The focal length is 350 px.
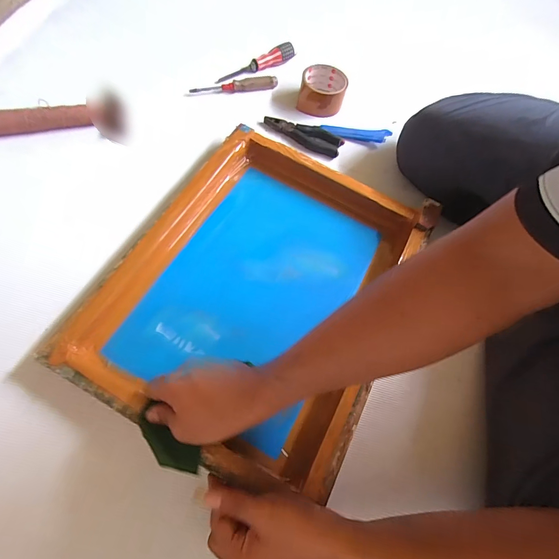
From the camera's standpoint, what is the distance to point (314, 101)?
2.096ft

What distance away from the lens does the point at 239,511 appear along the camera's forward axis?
0.318 metres

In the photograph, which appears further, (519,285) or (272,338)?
(272,338)

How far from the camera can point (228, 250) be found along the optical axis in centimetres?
50.5

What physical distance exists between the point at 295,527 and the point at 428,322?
21.0 centimetres

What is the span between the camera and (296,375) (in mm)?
307

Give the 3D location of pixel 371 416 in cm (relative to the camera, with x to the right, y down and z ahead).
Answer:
(11.6, 17.3, 43.7)

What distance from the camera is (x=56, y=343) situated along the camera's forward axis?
0.390 metres

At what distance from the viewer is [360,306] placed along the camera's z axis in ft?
0.992

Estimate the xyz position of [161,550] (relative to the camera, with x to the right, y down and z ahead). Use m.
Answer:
(-0.124, 0.285, 0.363)

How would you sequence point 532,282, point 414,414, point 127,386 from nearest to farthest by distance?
1. point 532,282
2. point 127,386
3. point 414,414

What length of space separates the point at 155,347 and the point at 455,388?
0.377 metres

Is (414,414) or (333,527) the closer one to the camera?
(333,527)

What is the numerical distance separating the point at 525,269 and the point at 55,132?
65.4cm

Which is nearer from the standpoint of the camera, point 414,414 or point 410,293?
point 410,293

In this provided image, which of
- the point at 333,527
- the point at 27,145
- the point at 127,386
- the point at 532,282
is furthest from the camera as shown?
the point at 27,145

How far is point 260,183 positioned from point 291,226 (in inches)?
3.53

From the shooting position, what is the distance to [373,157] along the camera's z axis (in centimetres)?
61.2

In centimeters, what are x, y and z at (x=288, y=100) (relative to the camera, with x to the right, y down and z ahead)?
(1.7, -34.2, 65.9)

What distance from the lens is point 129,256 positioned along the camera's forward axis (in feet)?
1.455

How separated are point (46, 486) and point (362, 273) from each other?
45.7cm

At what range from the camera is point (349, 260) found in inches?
20.22

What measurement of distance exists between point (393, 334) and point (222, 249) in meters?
0.294
